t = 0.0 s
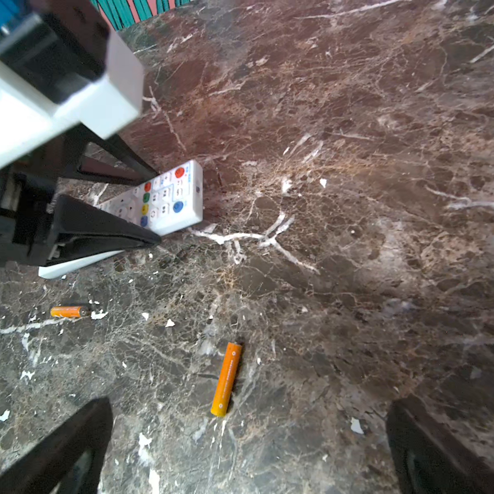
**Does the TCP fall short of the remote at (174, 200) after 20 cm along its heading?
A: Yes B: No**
B

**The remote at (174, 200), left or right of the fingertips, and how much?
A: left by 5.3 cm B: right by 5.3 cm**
A

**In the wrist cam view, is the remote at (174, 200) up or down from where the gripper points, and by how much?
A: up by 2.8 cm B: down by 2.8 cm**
A

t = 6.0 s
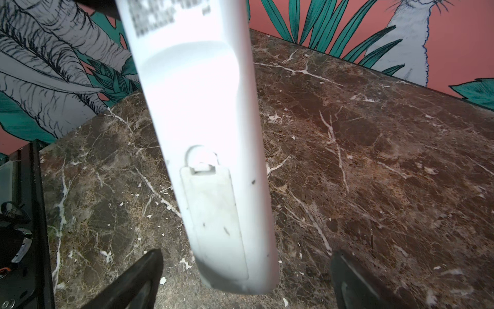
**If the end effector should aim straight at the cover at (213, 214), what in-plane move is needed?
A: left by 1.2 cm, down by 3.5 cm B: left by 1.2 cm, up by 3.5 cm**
B

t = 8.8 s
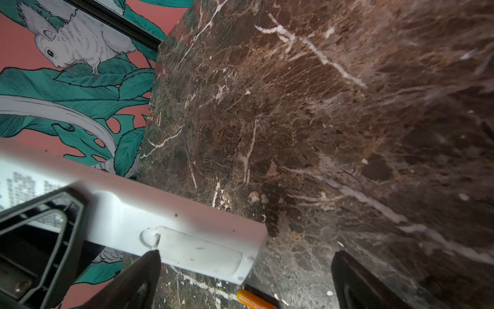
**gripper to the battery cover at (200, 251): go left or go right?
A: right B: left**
B

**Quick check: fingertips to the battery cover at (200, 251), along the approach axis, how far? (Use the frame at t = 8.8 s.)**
1.8 cm.

